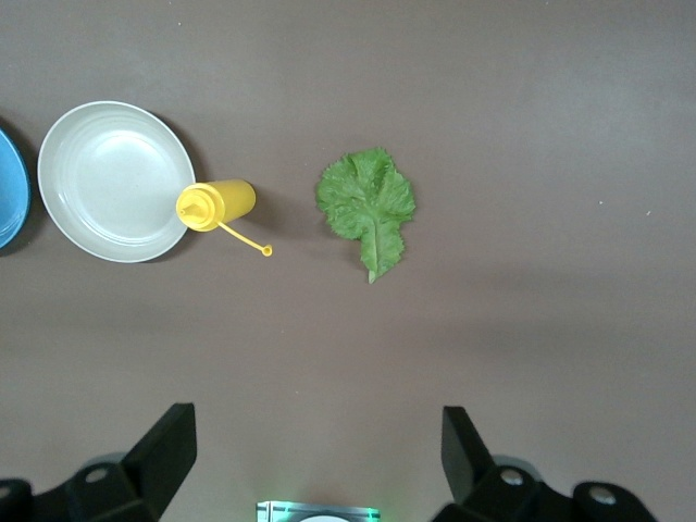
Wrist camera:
<question>From the camera's point of view, is the lettuce leaf @ (368, 204) more than 300 mm away?</question>
<answer>yes</answer>
<question>From the camera's point of view, is the spot at pixel (674, 184) more than 1000 mm away?</question>
<answer>no</answer>
<question>From the camera's point of view, is the spot at pixel (138, 446) more than 220 mm away?</question>
<answer>no</answer>
<question>From the camera's point of view, is the spot at pixel (346, 132) more than 300 mm away?</question>
<answer>yes</answer>
<question>From the camera's point of view, is the spot at pixel (289, 460) more than 1000 mm away?</question>
<answer>no</answer>
